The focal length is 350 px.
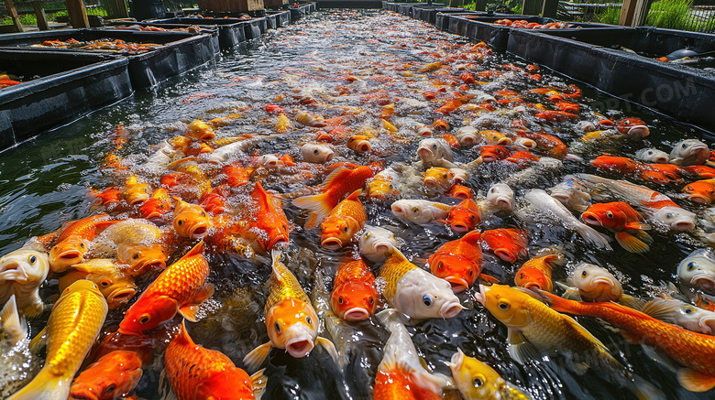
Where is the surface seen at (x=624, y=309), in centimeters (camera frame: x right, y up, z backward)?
(169, -70, -221)

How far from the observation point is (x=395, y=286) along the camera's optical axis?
2.38 m

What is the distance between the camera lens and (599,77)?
7.50 m

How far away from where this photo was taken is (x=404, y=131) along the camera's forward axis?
543cm

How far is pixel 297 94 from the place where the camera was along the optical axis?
23.9ft

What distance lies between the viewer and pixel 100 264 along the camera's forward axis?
249 cm

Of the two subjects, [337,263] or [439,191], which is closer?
[337,263]

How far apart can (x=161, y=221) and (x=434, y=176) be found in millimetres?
2740

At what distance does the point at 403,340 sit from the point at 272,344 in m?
0.77

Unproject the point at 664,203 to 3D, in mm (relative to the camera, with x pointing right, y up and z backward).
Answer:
(2970, -36, -3379)

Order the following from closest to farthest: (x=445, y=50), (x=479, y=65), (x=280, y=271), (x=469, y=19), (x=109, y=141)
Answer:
(x=280, y=271), (x=109, y=141), (x=479, y=65), (x=445, y=50), (x=469, y=19)

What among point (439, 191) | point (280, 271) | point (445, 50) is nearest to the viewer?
point (280, 271)

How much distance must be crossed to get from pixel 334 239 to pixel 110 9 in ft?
82.6

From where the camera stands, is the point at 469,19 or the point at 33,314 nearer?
the point at 33,314

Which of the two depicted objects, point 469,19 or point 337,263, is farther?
point 469,19

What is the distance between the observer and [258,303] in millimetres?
2508

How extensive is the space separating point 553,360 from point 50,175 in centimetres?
540

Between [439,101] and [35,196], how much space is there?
6.29m

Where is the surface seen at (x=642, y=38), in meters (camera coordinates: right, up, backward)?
(8.64, 4.90, -10.59)

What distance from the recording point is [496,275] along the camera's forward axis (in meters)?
2.73

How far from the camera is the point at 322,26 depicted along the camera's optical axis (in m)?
21.2

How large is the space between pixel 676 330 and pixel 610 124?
14.7ft

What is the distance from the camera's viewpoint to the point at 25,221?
3291mm
